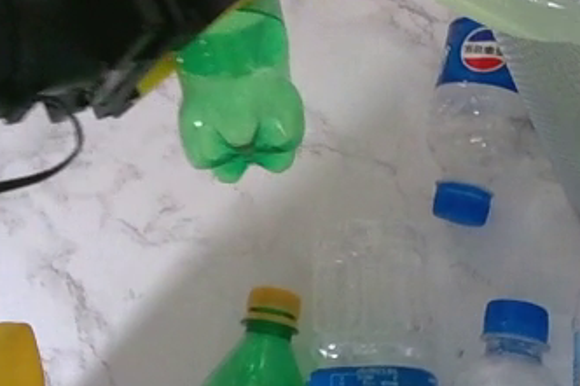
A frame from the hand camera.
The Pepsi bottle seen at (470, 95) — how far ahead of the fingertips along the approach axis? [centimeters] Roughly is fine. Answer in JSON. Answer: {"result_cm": 27}
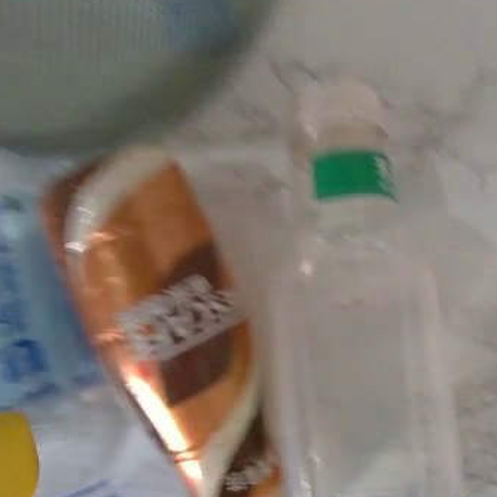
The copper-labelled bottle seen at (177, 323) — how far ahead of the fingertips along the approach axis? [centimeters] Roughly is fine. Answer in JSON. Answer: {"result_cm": 10}
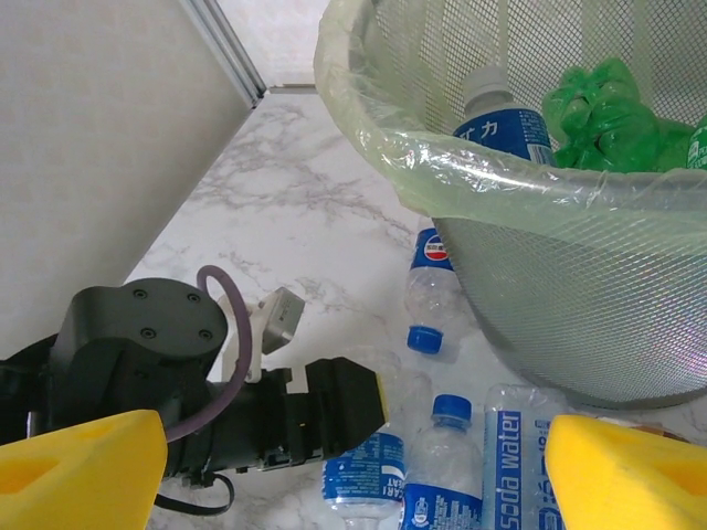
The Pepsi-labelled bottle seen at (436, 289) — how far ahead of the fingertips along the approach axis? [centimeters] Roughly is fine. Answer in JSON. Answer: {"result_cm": 29}
